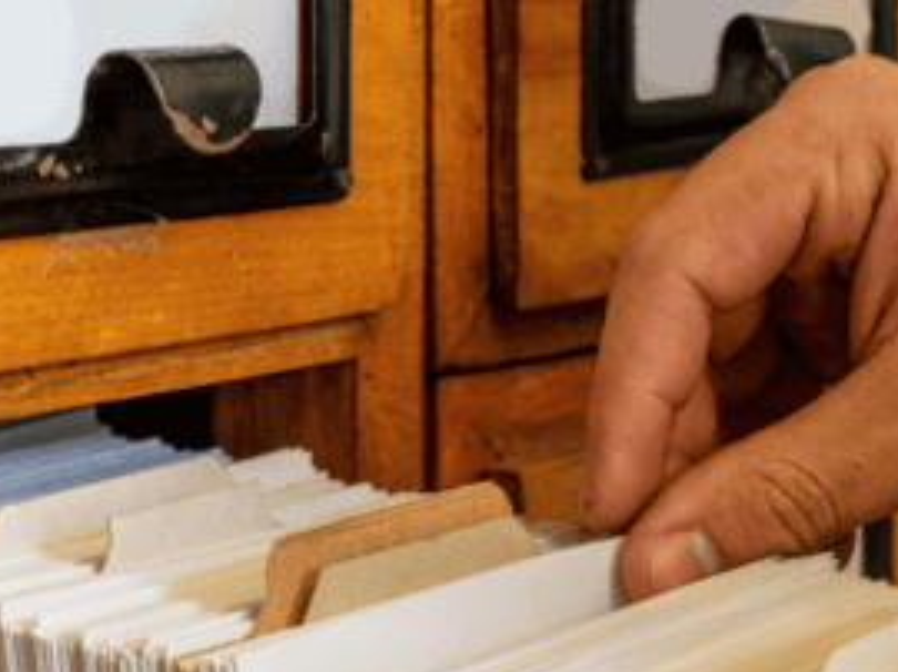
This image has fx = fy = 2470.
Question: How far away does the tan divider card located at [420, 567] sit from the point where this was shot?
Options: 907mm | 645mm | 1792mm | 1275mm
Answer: 645mm

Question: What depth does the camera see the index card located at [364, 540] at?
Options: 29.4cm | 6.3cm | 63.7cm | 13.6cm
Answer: 63.7cm

